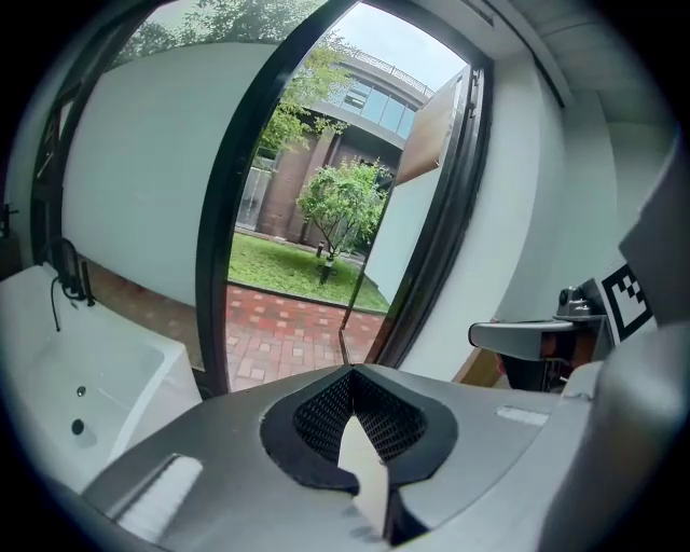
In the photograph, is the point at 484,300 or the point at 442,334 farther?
the point at 442,334

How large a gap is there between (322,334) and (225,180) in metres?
1.623

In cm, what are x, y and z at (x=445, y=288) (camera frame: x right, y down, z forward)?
(45.1, 5.4, 67.8)

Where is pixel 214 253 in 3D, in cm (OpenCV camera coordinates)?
(-41.2, -7.1, 41.7)

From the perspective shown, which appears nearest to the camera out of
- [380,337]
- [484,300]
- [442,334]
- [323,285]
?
[484,300]

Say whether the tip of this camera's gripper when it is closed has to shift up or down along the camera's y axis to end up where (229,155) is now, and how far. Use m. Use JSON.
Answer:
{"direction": "up", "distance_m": 0.392}

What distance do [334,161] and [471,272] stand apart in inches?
287.06

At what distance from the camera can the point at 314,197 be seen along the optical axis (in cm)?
329.5

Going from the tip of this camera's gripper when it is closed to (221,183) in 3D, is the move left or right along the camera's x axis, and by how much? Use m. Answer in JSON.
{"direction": "left", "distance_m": 0.362}

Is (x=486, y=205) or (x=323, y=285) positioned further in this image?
(x=323, y=285)

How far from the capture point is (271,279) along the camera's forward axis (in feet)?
8.167

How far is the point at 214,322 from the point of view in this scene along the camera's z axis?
0.490 meters

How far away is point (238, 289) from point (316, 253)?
3.483 m

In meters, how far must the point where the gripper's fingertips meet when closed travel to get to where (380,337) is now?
0.850

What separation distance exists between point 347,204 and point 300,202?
3.646 feet

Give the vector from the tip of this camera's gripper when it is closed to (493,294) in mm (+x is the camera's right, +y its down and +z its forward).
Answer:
(533, 14, 372)

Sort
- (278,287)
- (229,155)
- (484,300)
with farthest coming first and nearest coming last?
(278,287) → (484,300) → (229,155)

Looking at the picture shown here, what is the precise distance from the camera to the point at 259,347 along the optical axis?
1.213m

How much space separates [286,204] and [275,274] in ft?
15.338

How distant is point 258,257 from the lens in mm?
3271

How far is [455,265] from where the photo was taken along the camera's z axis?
0.649 m

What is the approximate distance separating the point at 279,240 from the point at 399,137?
6858 mm

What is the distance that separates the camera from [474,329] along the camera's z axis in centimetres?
15.4

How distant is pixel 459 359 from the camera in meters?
0.521

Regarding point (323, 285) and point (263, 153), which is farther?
point (263, 153)

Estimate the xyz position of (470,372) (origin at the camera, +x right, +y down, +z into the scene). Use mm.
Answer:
(415, 324, 422)

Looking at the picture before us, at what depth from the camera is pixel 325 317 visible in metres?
2.048
